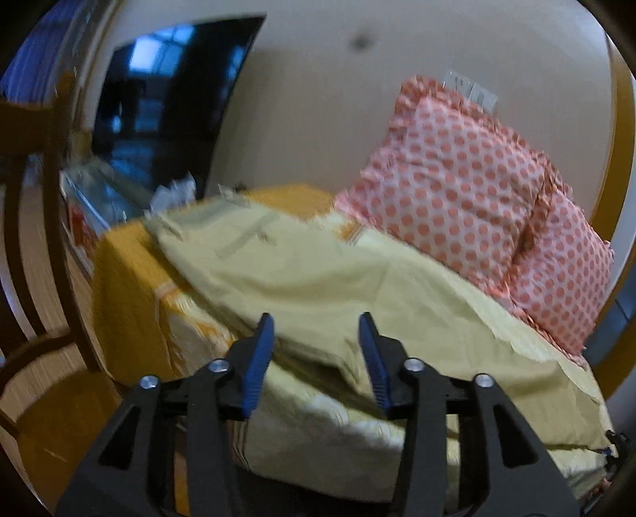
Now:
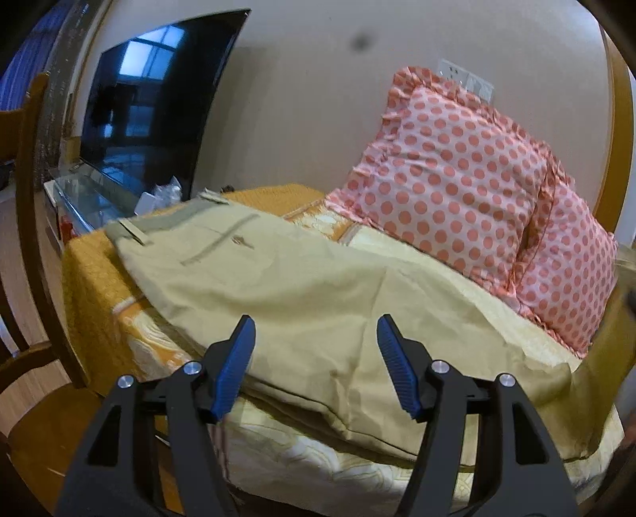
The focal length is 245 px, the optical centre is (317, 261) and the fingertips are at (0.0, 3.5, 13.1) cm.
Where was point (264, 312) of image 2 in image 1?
[288, 296]
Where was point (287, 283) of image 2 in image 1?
[305, 273]
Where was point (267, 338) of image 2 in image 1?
[291, 317]
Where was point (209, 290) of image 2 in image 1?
[242, 276]
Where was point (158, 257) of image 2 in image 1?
[195, 248]
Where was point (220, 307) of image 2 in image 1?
[254, 290]
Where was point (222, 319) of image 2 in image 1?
[257, 299]
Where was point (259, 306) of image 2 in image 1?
[284, 291]
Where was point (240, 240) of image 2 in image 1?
[264, 237]
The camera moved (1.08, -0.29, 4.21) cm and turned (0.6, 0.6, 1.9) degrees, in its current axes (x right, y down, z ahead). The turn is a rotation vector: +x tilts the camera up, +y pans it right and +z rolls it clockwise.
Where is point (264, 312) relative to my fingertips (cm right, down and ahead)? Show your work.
In image 1: (288, 296)
Lens distortion: small
Without the rotation = (288, 296) rotated by (-0.6, -0.6, -1.9) degrees = (287, 300)
Parallax in x = 287 - 264 = 23 px
Pixels from centre = 287 - 317 = -30 px
Depth = (focal length · move right - pixels from centre · move ahead) / parallax = (245 · 1.08 - (-30) · 4.21) / 23 = (264.6 - (-126.3)) / 23 = 390.9 / 23 = 17.0 cm
Right of the camera ≈ -3.8 cm
Down from the camera ≈ 3.7 cm
Offset = (right, down, depth) - fingertips = (-3.8, 3.7, 17.0) - (0.0, 3.5, 13.1) = (-3.8, 0.2, 3.9) cm
Between the fingers? no
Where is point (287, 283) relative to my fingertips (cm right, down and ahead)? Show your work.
In image 1: (305, 273)
Lens distortion: small
Without the rotation = (305, 273) rotated by (-0.6, -0.6, -1.9) degrees = (303, 276)
Parallax in x = 303 - 287 = 16 px
Pixels from centre = 303 - 317 = -14 px
Depth = (focal length · move right - pixels from centre · move ahead) / parallax = (245 · 1.08 - (-14) · 4.21) / 16 = (264.6 - (-58.94)) / 16 = 323.54 / 16 = 20.2 cm
Right of the camera = (x - centre x) · depth / focal length = (287 - 317) · 20.2 / 245 = -2.5 cm
Down from the camera = (y - centre y) · depth / focal length = (283 - 261) · 20.2 / 245 = 1.8 cm
Offset = (right, down, depth) - fingertips = (-2.5, 1.8, 20.2) - (0.0, 3.5, 13.1) = (-2.5, -1.7, 7.1) cm
Between the fingers? no
